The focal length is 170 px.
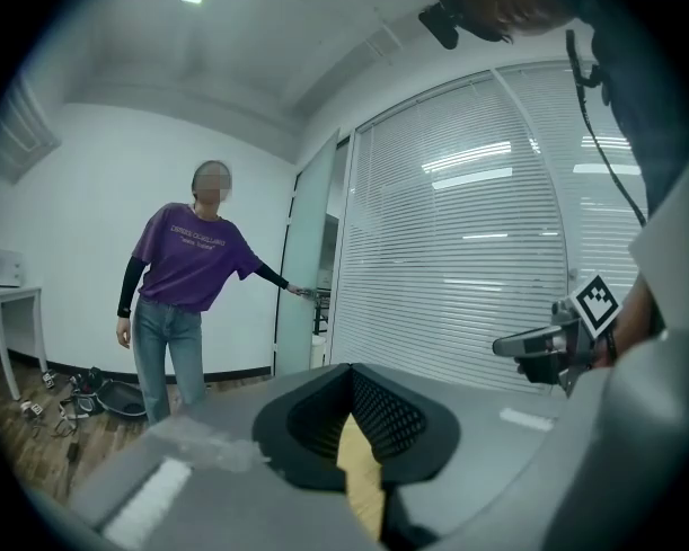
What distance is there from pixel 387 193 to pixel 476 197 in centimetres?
46.9

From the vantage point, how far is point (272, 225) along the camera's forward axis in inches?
64.81

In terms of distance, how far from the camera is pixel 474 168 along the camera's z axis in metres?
0.569

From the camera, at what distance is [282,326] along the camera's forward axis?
5.203ft

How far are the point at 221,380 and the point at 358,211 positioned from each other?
2001mm

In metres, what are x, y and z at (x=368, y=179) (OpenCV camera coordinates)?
(0.153, -0.616, 1.000)

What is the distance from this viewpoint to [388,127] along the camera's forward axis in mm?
922

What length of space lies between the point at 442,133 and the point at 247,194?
1667 mm

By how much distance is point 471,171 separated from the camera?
0.578 meters

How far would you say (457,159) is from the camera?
62.3cm

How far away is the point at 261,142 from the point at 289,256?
4.384 ft

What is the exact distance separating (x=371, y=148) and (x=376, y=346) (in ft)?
4.150

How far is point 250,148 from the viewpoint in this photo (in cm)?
140.4

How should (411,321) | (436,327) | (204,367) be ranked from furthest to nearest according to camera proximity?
1. (204,367)
2. (411,321)
3. (436,327)

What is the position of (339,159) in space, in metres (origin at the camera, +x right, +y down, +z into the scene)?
(-0.037, -1.000, 1.293)

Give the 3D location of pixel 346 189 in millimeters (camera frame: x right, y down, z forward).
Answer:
(16, -587, 1089)

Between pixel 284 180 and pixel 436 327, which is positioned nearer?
pixel 436 327

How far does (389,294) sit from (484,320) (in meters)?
0.431

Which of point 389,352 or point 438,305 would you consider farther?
point 389,352

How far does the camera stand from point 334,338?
102.9 cm

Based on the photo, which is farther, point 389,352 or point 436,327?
point 389,352

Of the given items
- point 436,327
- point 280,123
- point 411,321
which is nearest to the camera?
point 436,327

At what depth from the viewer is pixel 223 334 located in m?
1.370
